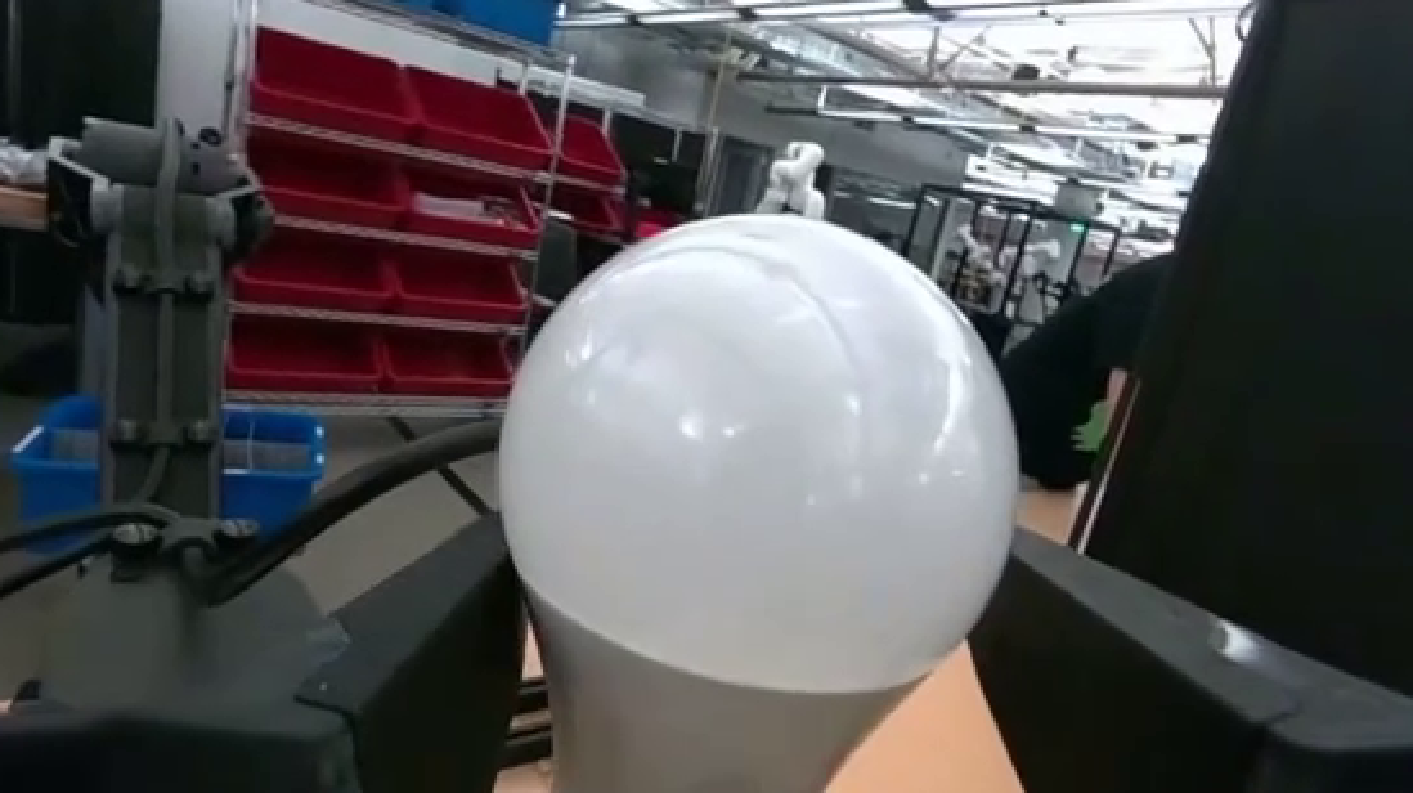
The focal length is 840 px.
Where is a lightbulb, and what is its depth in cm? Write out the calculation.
Pixel: (757, 480)
Edge pixels: (505, 534), (1010, 534)
Apparent size = 1010 - 505 = 505 px
Actual size ≈ 5.4 cm
Depth = focal length × actual size / apparent size = 840 × 5.4 / 505 = 9.0 cm
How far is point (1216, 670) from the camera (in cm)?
6.4
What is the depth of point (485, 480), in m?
3.318
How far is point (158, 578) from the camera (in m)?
0.203
